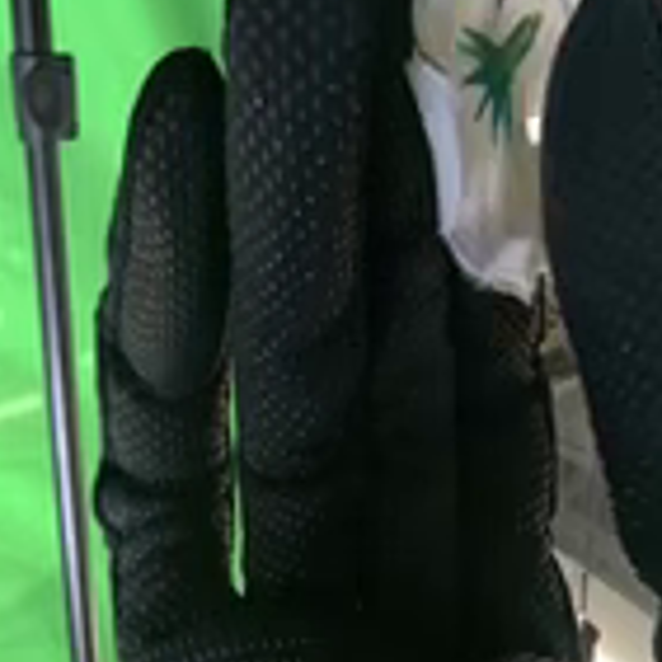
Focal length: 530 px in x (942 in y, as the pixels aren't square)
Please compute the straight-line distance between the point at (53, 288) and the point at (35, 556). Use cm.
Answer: Around 101.9 cm
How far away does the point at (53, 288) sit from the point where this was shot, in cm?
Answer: Around 35.9 cm
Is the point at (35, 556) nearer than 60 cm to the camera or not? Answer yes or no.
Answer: No
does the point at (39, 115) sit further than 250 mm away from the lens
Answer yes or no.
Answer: Yes
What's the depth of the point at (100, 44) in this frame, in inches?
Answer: Around 43.5 in
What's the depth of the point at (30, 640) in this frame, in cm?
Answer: Around 122.3 cm
